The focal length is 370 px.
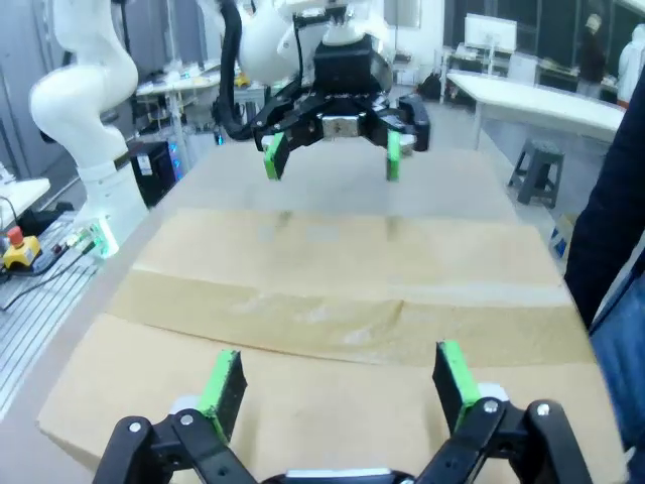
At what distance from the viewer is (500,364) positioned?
193 millimetres

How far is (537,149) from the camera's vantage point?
202.9 cm

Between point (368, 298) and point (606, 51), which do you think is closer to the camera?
point (368, 298)

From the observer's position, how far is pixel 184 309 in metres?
0.230

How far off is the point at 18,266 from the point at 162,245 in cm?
66.5

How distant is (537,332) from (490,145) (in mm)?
3303

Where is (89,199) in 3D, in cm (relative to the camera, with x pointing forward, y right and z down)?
(62.4, -47.2, -10.5)

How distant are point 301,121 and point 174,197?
0.378 metres

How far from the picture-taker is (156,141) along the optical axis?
1990 millimetres

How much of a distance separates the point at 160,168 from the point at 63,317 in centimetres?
157.4

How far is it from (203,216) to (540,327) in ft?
0.941

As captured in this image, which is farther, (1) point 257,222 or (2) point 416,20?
(2) point 416,20

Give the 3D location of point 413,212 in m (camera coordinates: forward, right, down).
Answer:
(0.528, 0.134, -0.058)

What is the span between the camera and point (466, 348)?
8.08 inches

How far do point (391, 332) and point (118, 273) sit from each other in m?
0.374

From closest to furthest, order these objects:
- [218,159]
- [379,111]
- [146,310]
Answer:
[146,310] < [379,111] < [218,159]

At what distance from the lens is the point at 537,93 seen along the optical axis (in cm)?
145.9

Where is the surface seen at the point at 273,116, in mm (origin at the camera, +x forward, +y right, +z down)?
(317, -46, -124)

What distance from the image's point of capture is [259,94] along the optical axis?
1.824 meters

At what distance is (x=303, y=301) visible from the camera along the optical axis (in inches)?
9.56

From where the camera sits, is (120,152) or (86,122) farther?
(120,152)

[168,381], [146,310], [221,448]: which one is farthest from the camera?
[146,310]

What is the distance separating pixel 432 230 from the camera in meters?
0.300
